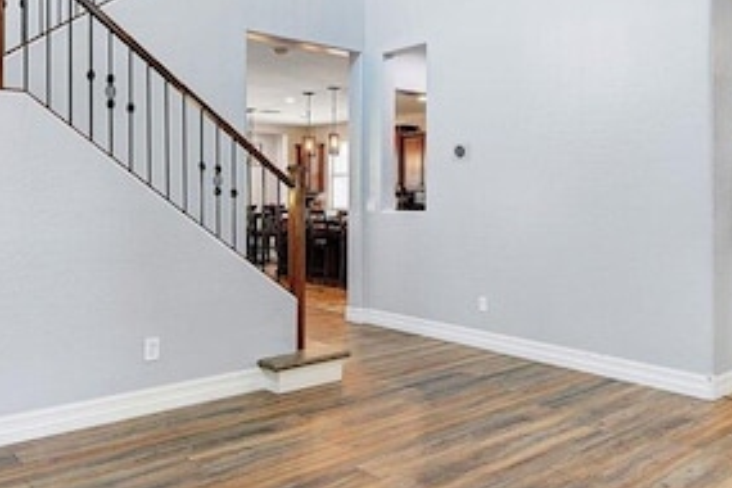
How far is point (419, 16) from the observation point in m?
5.80

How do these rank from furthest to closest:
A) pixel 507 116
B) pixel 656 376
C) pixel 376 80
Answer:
1. pixel 376 80
2. pixel 507 116
3. pixel 656 376

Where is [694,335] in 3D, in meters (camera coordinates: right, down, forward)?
(2.03, 0.55, 4.14)

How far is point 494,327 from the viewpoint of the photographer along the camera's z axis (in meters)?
5.36

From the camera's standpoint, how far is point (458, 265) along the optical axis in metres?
5.64

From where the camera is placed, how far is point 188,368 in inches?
160

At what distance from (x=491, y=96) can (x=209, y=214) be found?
8.40 ft

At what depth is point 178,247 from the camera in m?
3.97

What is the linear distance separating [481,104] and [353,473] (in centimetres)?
328

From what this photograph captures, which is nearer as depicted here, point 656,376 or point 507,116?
point 656,376

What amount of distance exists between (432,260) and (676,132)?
237cm

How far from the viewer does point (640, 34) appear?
428 centimetres

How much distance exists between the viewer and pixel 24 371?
3512 mm

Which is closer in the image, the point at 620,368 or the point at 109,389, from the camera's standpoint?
the point at 109,389

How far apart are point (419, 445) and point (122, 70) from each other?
3.88m

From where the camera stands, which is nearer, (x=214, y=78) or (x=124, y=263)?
(x=124, y=263)

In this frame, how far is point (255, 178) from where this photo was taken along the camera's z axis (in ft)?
48.8

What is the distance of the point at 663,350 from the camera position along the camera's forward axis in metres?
4.29

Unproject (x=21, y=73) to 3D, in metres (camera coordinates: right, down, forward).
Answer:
(-2.57, -1.30, 5.05)

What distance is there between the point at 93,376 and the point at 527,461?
7.57ft

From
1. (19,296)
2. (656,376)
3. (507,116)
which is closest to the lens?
(19,296)

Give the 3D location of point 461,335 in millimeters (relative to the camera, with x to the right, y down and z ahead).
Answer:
(799, 736, 5623)

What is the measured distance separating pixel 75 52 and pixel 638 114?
420 centimetres
